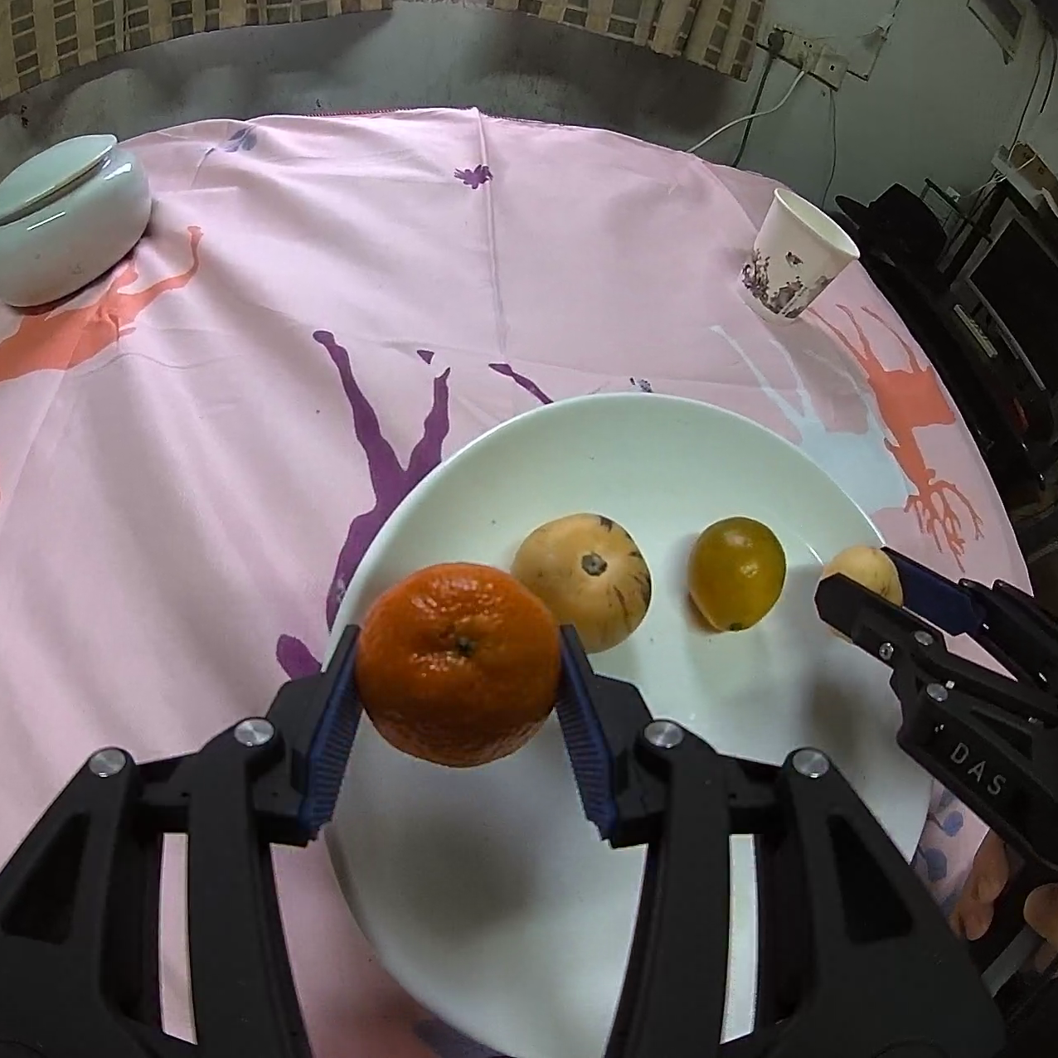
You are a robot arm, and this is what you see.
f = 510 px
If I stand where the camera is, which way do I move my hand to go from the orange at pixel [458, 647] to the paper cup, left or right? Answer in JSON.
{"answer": "right"}
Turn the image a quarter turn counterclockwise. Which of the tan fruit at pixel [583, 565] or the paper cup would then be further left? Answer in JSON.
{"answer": "the paper cup"}
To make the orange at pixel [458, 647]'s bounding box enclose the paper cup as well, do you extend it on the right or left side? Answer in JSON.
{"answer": "right"}
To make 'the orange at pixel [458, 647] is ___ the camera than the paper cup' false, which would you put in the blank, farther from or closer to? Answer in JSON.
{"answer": "farther from"}
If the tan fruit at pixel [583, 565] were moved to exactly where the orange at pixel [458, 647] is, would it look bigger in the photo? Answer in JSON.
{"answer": "yes"}
